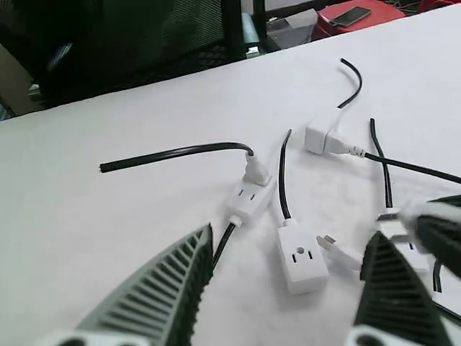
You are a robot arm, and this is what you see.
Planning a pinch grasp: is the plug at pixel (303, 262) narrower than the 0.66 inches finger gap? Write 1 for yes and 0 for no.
0
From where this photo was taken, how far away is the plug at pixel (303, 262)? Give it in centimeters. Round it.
Approximately 25 centimeters.
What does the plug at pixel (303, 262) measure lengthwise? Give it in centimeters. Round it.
Probably 6 centimeters.
